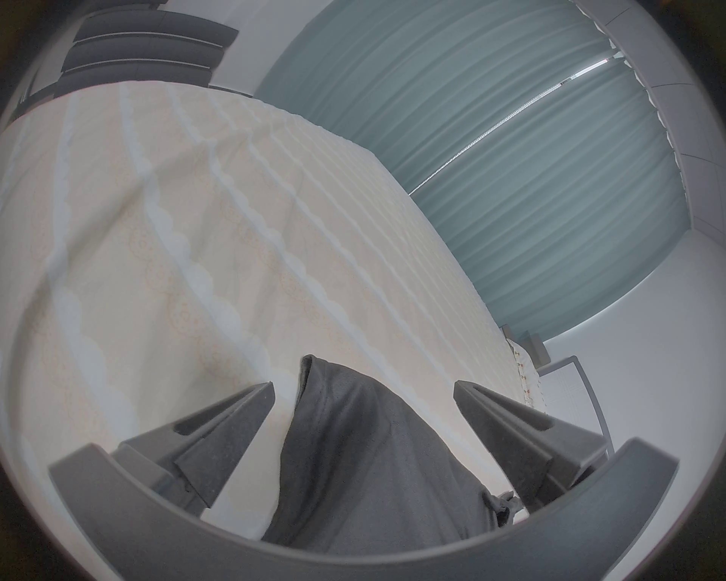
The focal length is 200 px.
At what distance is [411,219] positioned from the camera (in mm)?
629

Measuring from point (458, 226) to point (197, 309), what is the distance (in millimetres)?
1375

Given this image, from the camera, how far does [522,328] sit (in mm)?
1398

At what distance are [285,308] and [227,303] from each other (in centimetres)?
4.0

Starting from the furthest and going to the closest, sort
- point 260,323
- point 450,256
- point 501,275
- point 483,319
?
point 501,275 > point 450,256 > point 483,319 > point 260,323

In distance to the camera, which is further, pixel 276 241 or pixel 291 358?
pixel 276 241

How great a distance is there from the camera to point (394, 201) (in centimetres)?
59.0

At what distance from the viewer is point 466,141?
0.91 metres

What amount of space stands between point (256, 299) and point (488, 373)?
55.3cm

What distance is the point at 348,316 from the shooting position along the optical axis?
0.18 metres

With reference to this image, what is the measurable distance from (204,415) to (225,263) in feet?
0.31

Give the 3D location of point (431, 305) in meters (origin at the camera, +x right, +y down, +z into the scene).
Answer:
(0.127, 0.027, 0.346)

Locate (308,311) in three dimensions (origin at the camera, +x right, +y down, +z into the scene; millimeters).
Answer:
(-41, 17, 147)

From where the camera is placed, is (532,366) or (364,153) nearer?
(364,153)

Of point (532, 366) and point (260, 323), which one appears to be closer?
point (260, 323)

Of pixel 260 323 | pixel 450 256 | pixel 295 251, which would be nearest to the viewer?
pixel 260 323

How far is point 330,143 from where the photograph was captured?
1.512ft

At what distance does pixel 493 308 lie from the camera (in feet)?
4.39

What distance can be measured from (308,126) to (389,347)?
0.58m

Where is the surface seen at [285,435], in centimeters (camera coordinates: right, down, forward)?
(-4.2, 8.1, 8.9)

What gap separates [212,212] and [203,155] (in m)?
0.08

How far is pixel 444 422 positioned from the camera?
19.6 centimetres

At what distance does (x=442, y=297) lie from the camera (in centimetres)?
42.3
